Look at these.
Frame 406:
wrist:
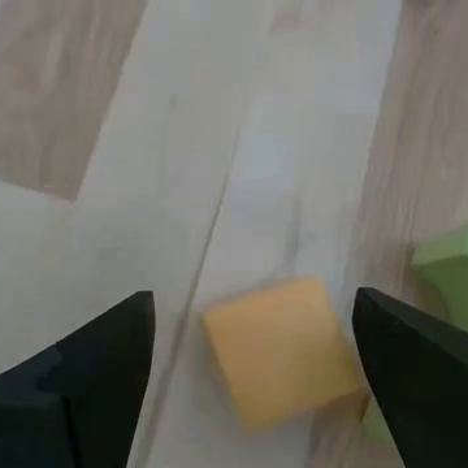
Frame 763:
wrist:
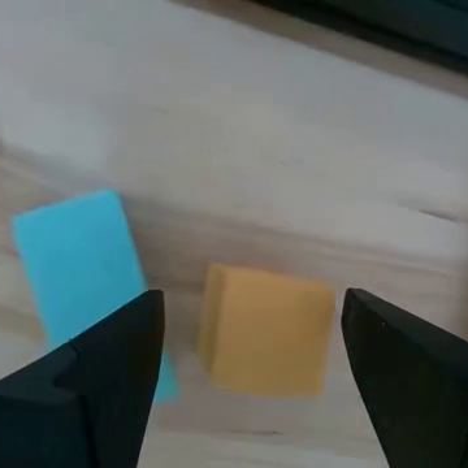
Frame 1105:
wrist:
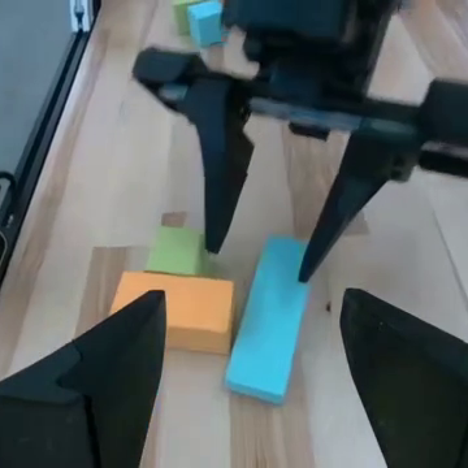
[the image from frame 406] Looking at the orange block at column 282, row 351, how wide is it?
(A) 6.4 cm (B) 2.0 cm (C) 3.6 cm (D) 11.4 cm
(C)
